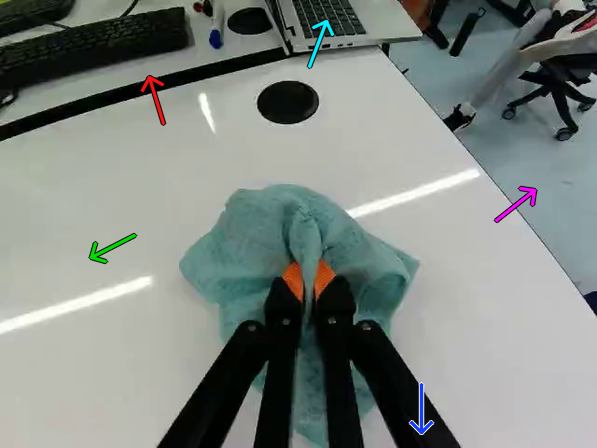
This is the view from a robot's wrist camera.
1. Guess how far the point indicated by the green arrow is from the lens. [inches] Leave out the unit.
9.1
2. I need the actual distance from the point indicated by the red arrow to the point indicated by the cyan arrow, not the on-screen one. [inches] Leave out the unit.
11.8
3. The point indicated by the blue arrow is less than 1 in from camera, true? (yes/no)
No.
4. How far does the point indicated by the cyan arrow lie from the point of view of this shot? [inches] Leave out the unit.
14.6
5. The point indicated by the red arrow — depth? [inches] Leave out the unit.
13.5
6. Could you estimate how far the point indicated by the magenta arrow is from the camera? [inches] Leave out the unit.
46.2
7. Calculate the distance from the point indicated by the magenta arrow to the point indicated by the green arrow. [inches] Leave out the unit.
68.6
